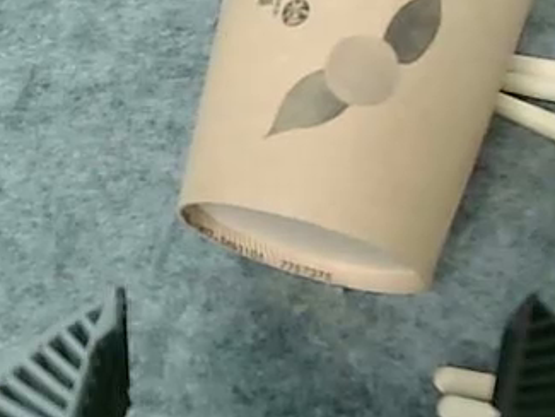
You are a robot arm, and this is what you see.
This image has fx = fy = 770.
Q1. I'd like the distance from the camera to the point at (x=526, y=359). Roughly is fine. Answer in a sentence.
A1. The depth is 11 centimeters.

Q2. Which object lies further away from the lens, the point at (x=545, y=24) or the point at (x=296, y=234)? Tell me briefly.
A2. Farther: the point at (x=545, y=24)

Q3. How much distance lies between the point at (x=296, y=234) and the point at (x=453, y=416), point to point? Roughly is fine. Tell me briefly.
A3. Around 4 centimeters, point to point.

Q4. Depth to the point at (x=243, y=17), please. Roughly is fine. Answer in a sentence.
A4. Its depth is about 14 centimeters.

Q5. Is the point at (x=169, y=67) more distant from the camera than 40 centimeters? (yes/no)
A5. No.

